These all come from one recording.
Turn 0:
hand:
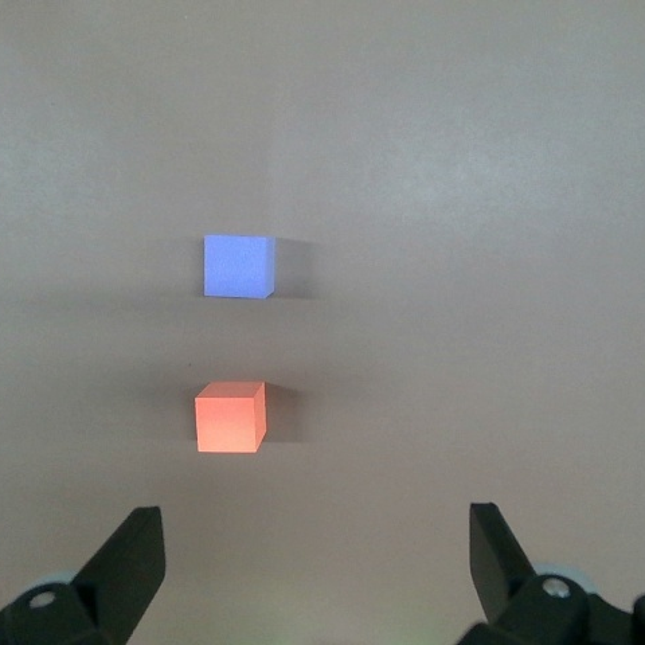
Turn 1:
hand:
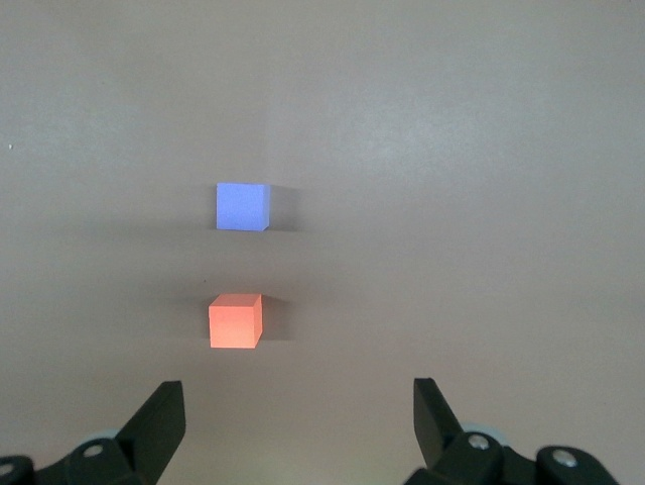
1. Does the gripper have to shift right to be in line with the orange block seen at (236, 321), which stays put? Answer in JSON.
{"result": false}
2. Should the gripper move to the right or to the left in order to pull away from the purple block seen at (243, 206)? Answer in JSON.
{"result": "right"}
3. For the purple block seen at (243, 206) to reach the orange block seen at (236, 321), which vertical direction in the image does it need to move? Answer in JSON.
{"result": "down"}
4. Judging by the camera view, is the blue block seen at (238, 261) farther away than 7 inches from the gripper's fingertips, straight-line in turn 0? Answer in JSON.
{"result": true}
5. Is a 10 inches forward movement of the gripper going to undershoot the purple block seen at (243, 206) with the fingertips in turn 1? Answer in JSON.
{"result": true}
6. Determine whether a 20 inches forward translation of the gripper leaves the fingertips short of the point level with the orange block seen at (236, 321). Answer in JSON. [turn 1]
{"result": false}
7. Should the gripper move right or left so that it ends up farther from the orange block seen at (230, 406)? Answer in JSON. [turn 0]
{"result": "right"}
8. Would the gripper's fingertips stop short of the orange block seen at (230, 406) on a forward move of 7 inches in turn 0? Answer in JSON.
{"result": true}
